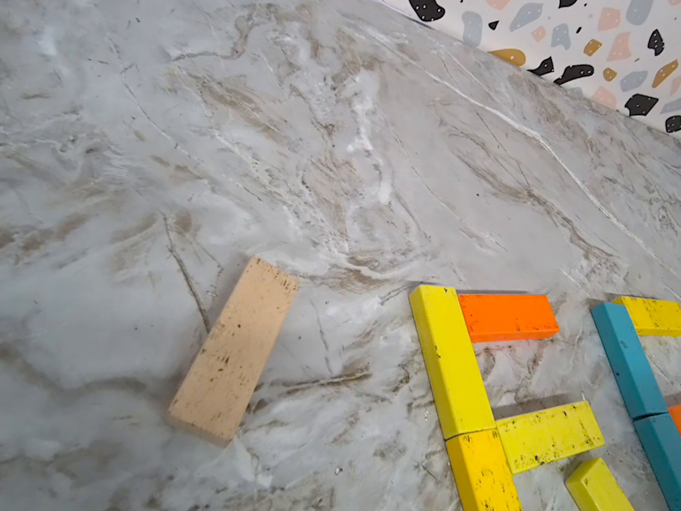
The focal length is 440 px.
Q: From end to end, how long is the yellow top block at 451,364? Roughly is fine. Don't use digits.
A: Eighty-seven millimetres.
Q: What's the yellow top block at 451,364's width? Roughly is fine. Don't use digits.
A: Thirty-two millimetres.
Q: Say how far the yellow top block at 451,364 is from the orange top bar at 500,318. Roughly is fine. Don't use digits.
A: Sixty-one millimetres.
